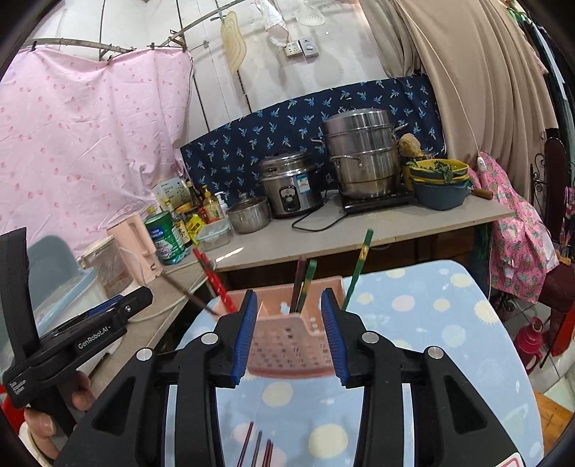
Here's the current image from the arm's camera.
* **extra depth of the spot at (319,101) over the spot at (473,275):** 20.4 cm
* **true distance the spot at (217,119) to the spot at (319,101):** 61.3 cm
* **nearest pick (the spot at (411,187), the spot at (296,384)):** the spot at (296,384)
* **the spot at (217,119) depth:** 113.7 cm
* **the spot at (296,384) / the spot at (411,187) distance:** 78.8 cm
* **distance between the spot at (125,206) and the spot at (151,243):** 30.3 cm
